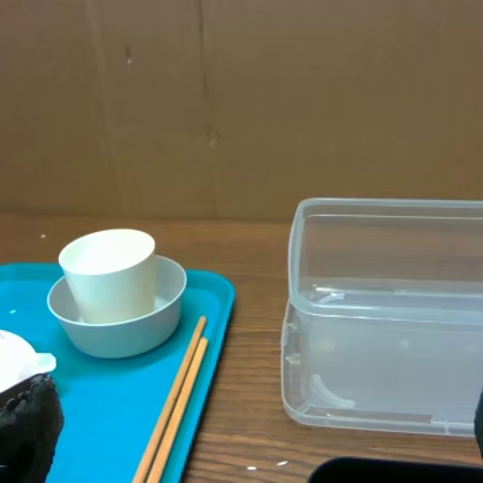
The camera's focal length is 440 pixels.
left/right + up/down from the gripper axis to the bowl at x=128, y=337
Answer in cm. 11.2 left, 14.6 down
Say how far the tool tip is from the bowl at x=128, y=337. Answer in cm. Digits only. 28.2
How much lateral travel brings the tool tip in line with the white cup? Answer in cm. 12.9 left
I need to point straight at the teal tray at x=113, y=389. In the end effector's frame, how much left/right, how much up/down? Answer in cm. 12.2 left, 17.9 down
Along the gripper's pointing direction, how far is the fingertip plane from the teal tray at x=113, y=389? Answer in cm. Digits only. 18.9
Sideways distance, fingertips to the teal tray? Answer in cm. 12.2 left
